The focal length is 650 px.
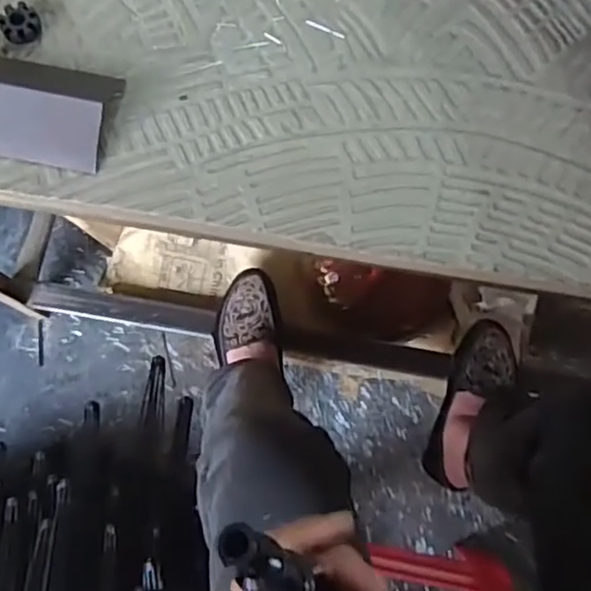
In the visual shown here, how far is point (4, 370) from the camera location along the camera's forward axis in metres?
1.04

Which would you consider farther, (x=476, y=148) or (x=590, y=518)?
(x=590, y=518)

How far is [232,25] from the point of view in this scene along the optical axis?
0.31 metres

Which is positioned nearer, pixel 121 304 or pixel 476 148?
pixel 476 148

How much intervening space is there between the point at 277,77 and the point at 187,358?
2.705 ft

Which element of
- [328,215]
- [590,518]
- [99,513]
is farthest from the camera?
[99,513]

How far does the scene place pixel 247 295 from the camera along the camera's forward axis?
91.1cm

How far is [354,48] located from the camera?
1.040 ft

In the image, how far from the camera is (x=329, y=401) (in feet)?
3.57

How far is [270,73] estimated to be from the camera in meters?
0.31

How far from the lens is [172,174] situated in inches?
11.52

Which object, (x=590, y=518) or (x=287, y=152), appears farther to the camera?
(x=590, y=518)

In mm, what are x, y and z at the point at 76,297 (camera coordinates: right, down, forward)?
(-319, -3, 930)

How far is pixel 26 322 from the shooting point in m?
1.06

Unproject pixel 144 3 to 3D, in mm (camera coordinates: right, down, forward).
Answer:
(-78, -149, 308)

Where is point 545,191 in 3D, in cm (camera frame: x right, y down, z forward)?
(11.5, -5.1, 31.4)

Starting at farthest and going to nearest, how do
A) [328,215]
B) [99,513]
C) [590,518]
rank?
[99,513], [590,518], [328,215]

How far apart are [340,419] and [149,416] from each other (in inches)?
11.81

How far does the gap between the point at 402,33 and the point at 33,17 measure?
18.4 cm

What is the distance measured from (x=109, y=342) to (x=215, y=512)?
24.21 inches

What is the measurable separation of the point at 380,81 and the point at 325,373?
31.91 inches

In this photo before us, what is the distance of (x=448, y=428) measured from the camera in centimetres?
92.8

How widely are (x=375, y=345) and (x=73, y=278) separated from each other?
1.658 feet
